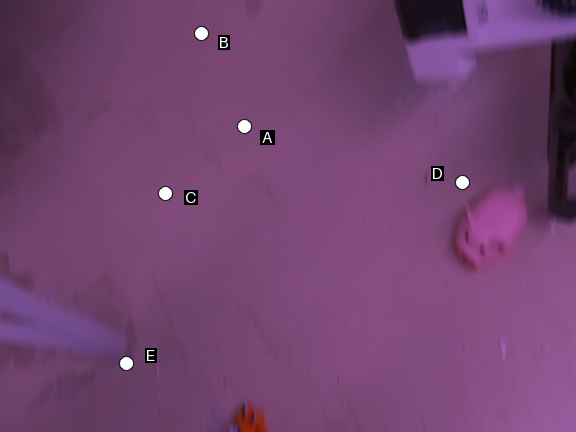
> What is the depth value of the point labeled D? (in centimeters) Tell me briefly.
34.1 centimeters or so.
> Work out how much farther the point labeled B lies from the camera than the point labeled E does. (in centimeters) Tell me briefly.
About 8.4 centimeters.
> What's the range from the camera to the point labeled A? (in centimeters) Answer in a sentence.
I'd say 39.7 centimeters.
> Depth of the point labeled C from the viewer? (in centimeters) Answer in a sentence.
Its depth is about 39.3 centimeters.
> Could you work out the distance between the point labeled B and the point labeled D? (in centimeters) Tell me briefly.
About 21.8 centimeters.
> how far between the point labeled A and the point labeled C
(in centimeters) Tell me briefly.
6.5 centimeters or so.
